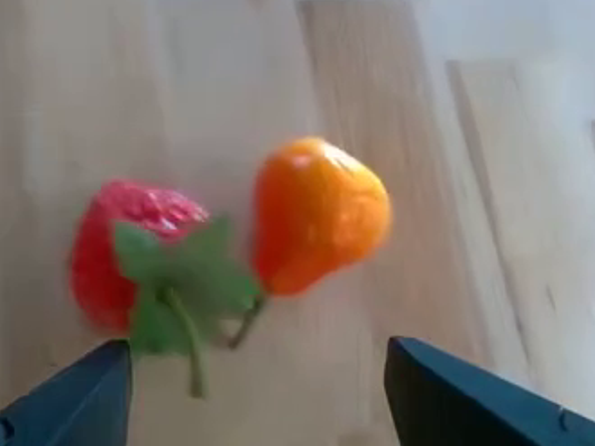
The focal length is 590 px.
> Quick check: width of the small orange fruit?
3.0 cm
